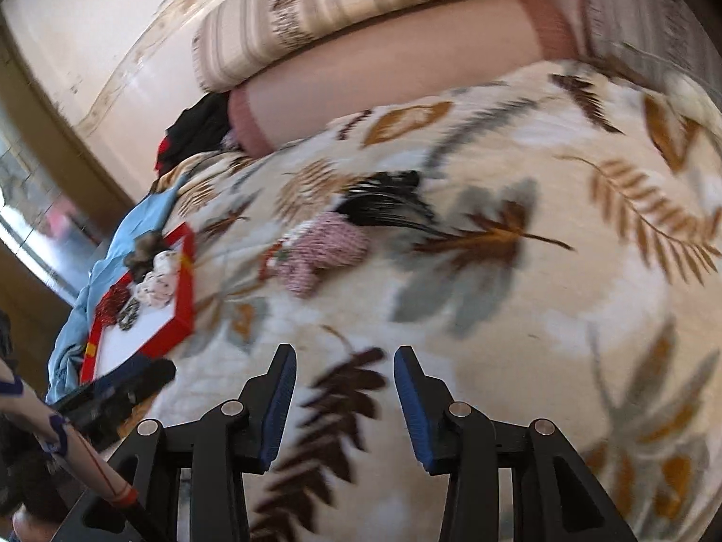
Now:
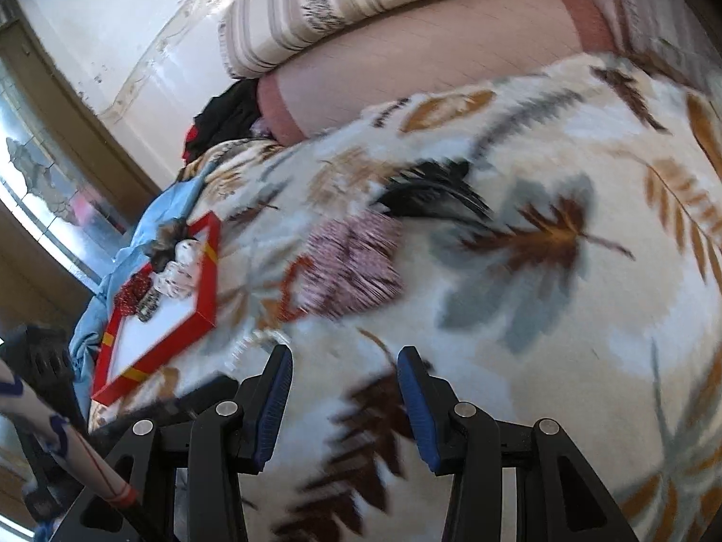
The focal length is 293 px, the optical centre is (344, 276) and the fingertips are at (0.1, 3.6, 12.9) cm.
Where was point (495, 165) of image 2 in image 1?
[447, 174]
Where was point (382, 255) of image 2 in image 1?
[342, 259]
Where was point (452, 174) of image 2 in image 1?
[405, 184]
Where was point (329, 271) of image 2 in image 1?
[295, 276]
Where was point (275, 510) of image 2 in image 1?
[256, 490]
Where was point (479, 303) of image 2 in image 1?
[428, 298]
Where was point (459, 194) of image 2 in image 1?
[411, 203]
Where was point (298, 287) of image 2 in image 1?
[268, 292]
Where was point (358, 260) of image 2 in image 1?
[320, 265]
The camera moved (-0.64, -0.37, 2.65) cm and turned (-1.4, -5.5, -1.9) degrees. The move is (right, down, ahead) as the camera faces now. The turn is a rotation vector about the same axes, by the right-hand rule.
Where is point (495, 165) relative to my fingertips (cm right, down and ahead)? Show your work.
In image 1: (447, 174)
Lens distortion: too large to triangulate
Estimated depth ≈ 22.9 cm
Right of the camera ≈ 13.9 cm
Down from the camera ≈ -10.2 cm
Offset = (right, down, depth) - fingertips = (13.9, -10.2, 22.9) - (0.1, 3.6, 12.9) = (13.8, -13.8, 10.0) cm
Is that point where the fingertips would close? no
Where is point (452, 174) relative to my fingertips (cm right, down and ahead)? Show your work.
In image 1: (405, 184)
Lens distortion: too large to triangulate
Estimated depth ≈ 20.4 cm
Right of the camera ≈ 8.3 cm
Down from the camera ≈ -7.8 cm
Offset = (right, down, depth) - fingertips = (8.3, -7.8, 20.4) - (0.1, 3.6, 12.9) = (8.2, -11.4, 7.5) cm
Is that point where the fingertips would close? no
